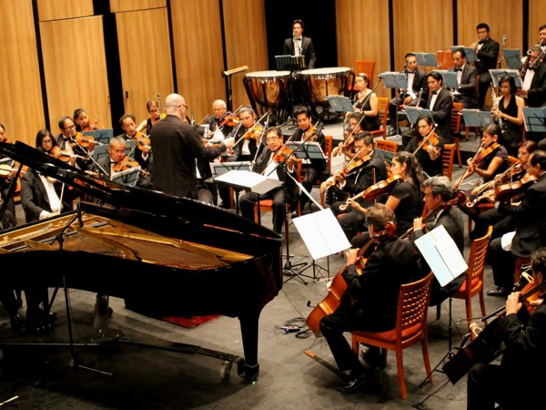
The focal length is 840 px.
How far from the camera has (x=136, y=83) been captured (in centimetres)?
1253

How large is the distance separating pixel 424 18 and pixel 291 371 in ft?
30.3

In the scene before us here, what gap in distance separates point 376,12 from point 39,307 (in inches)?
363

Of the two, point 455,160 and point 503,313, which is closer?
point 503,313

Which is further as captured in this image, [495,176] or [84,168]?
[84,168]

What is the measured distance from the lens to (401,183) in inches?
277

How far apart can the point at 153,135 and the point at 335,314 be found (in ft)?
9.21

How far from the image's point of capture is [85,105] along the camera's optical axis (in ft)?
38.8

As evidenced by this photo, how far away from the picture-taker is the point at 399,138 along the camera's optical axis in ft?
38.9

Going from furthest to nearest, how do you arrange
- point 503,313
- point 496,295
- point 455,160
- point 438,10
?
point 438,10 → point 455,160 → point 496,295 → point 503,313

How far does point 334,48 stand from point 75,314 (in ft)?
29.8

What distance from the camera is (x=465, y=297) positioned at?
6015 mm

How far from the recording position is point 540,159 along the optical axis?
670cm

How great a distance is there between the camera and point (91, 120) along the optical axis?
1190cm

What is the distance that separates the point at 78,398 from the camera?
18.2 feet

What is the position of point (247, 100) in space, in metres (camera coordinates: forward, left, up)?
(14.53, 0.43, 1.80)

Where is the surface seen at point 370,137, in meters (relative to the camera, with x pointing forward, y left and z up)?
(8.14, -0.95, 0.66)

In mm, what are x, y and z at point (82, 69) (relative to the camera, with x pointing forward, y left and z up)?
(11721, 2674, 1896)

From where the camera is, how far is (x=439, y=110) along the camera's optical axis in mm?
9917

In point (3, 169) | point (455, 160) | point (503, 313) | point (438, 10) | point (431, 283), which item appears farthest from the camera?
point (438, 10)

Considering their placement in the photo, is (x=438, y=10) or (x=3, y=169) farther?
(x=438, y=10)

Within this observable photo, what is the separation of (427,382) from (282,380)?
3.13 ft

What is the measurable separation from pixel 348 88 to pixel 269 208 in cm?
523
